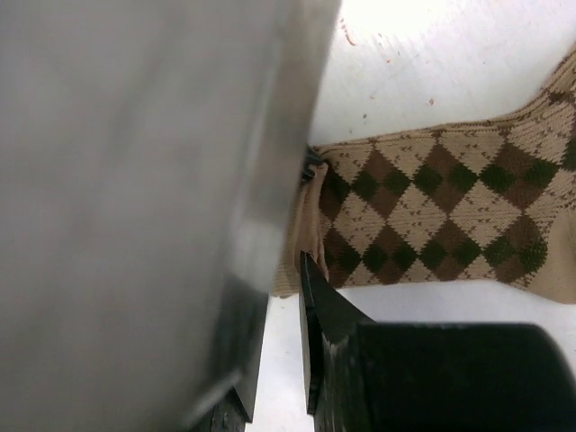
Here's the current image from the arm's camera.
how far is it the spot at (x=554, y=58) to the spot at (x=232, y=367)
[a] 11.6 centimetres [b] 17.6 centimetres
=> b
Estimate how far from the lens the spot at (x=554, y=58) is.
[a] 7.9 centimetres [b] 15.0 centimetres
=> b
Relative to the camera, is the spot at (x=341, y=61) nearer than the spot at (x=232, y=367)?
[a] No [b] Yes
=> a
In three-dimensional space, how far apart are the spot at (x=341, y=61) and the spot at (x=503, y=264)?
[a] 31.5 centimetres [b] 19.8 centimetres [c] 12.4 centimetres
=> c
